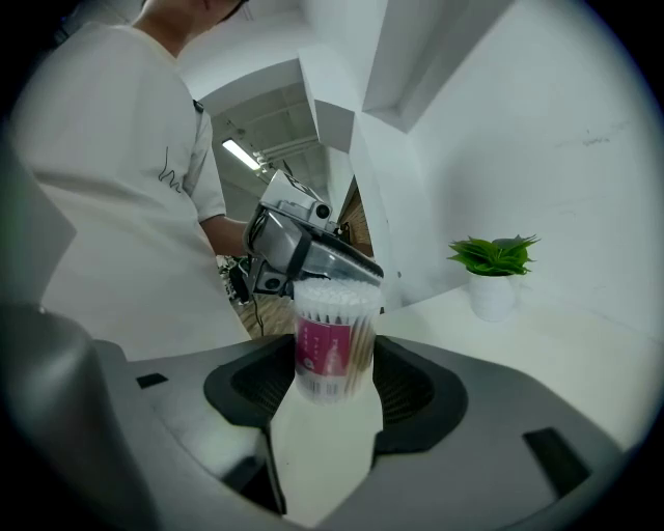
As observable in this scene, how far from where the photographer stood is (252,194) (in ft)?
15.556

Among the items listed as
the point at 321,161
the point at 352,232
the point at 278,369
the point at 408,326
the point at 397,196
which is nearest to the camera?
the point at 278,369

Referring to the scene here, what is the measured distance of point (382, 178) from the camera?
578 mm

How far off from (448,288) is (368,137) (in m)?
0.719

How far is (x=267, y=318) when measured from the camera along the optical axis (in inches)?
102.79

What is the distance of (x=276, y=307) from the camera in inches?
117.89

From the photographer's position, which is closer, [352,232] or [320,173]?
[352,232]

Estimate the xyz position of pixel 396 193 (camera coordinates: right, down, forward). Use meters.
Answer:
(0.257, -0.282, 0.583)

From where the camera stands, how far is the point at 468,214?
1.252ft

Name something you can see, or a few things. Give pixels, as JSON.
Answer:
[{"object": "clear round cotton swab container", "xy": [335, 341]}]

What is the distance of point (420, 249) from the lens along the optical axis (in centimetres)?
61.4

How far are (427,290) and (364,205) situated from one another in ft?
2.063

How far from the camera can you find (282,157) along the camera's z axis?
2868mm

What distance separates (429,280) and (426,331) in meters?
0.440

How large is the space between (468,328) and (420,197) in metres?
0.537

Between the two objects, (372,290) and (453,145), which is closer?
(372,290)

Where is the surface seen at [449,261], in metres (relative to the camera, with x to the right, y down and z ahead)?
(0.453, -0.003, 0.531)

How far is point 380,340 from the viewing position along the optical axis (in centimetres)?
8.5
